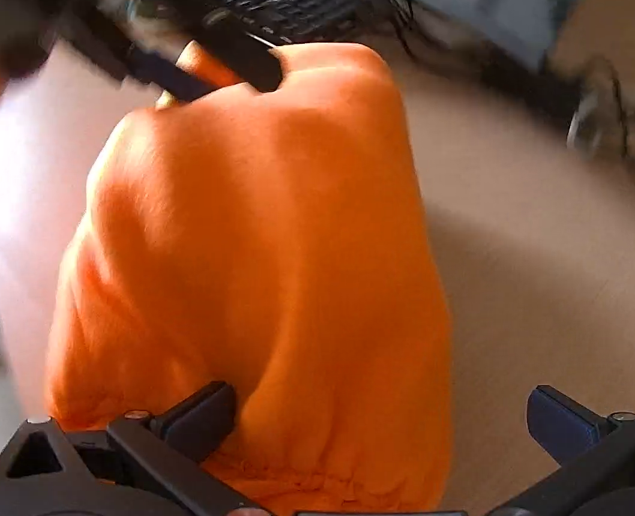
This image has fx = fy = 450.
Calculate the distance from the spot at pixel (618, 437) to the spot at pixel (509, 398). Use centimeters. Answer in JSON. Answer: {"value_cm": 18}
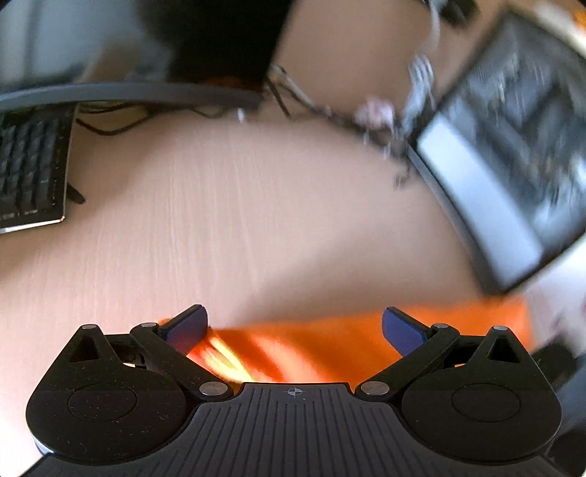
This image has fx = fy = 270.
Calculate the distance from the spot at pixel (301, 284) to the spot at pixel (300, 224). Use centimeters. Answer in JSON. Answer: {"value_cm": 7}
